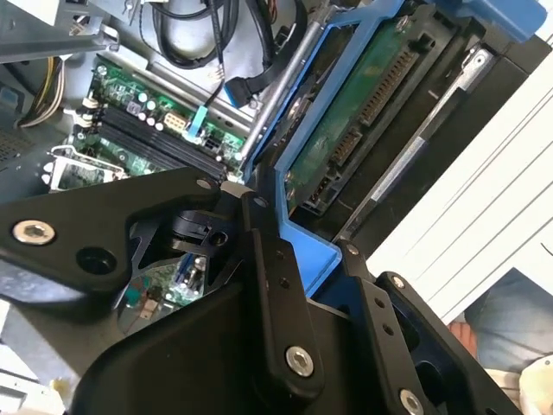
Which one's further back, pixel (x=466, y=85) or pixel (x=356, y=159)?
pixel (x=466, y=85)
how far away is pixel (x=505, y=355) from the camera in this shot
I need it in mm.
~746 millimeters
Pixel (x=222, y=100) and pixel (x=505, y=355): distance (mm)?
~816 millimeters
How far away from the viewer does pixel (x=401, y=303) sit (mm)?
~108 millimeters
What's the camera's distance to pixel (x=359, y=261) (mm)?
~121 millimeters
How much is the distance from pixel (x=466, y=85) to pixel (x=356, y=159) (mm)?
~92 millimeters
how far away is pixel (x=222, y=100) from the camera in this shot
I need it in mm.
~342 millimeters
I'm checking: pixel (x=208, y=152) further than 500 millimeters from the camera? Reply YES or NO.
NO
